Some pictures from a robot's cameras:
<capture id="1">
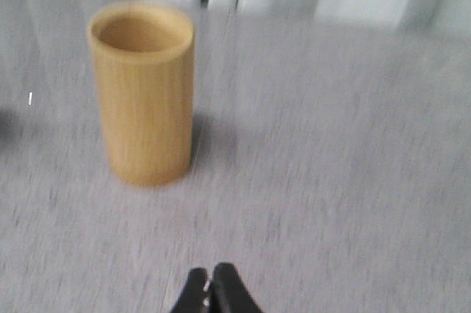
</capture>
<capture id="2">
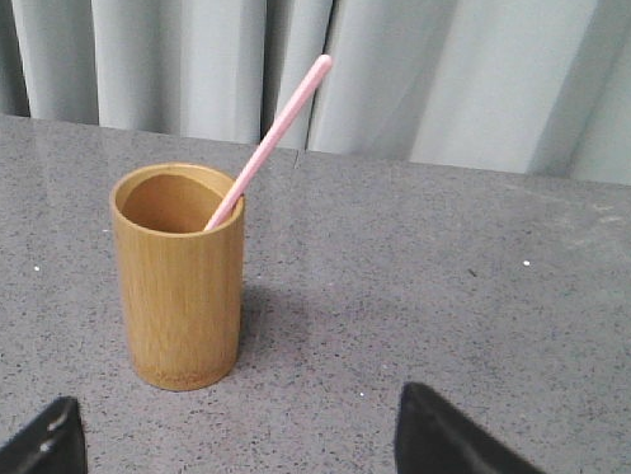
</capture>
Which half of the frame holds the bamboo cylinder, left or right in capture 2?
Left.
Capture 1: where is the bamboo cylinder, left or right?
Left.
